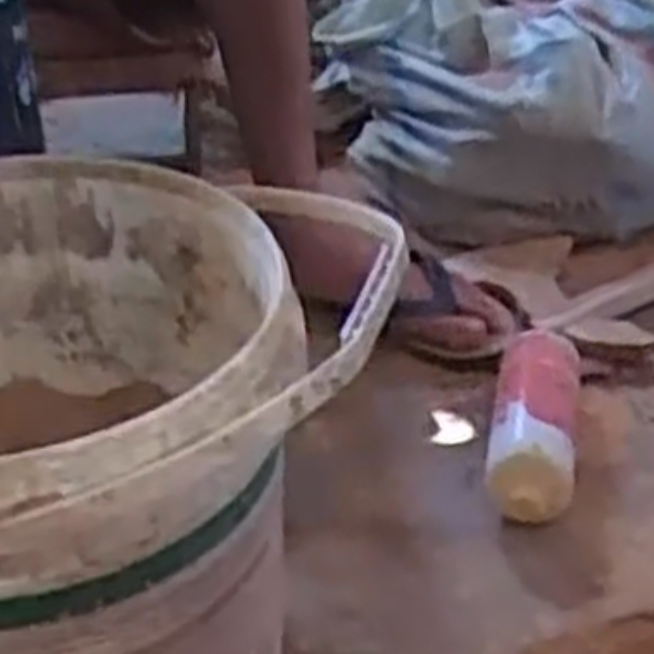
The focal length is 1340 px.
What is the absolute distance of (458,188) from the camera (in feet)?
4.39

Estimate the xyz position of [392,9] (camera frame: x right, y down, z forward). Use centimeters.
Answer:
(7.2, -34.9, 145.8)

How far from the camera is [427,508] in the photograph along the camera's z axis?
3.448 ft

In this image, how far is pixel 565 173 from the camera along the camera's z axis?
1325mm

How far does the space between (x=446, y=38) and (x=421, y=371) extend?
0.41m

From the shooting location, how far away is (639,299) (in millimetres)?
1259

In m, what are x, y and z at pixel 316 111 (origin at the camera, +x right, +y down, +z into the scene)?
(-0.012, -0.245, 1.516)

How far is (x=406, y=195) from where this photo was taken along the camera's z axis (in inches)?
54.06

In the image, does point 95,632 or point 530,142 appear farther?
point 530,142

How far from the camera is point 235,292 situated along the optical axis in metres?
0.77

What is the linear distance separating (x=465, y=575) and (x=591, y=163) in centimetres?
50.9

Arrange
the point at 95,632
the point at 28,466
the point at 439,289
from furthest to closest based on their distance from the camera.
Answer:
the point at 439,289, the point at 95,632, the point at 28,466

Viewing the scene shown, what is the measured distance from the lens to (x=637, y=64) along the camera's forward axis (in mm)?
1353

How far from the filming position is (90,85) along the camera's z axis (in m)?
1.37

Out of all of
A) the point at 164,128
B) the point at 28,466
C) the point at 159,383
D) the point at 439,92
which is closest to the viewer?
the point at 28,466

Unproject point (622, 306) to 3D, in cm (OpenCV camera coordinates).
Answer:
(27.5, -1.9, 124.9)

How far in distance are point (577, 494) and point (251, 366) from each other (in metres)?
0.50

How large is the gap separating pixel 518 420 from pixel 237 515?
42.4cm

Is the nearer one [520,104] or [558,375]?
[558,375]

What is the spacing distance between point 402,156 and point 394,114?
4.5 cm

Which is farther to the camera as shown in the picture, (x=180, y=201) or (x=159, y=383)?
(x=159, y=383)

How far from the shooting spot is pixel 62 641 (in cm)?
62.6

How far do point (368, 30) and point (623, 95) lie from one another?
29.4 centimetres
